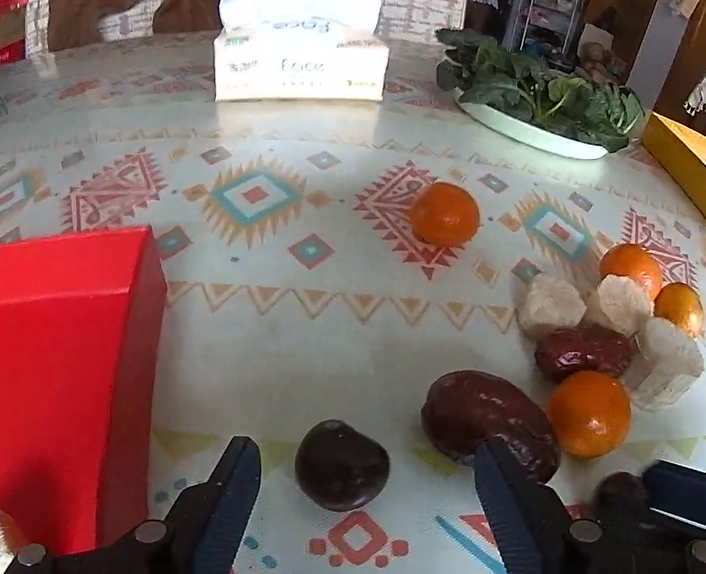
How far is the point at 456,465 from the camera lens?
13.9 cm

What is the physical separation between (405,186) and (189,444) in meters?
0.189

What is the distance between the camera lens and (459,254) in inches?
8.63

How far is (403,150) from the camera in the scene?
0.292 metres

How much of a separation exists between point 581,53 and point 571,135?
141.82 inches

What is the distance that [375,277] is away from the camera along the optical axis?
0.658 feet

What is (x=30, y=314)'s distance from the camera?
159 mm

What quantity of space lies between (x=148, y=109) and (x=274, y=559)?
344 mm

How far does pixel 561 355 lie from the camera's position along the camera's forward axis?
154 millimetres

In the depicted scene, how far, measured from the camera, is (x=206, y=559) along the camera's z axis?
0.066m

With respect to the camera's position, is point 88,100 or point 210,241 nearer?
point 210,241

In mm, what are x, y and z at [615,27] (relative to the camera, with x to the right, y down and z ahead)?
(2096, -2212, 2623)

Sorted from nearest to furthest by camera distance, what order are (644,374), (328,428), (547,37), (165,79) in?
(328,428) → (644,374) → (165,79) → (547,37)

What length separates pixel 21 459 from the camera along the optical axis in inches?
4.51

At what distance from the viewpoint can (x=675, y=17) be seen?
5.808 ft

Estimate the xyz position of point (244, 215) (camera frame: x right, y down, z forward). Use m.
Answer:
(-0.057, -0.038, 0.223)

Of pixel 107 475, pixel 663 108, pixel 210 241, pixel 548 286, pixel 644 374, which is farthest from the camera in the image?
pixel 663 108

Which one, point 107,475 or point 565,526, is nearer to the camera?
point 565,526

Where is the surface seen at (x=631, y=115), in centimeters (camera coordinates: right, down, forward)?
(26.4, -17.3, 33.3)

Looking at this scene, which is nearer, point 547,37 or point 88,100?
point 88,100

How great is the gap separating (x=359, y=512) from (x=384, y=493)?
0.035 ft

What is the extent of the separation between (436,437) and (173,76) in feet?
1.368

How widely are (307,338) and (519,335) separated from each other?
9.4 centimetres
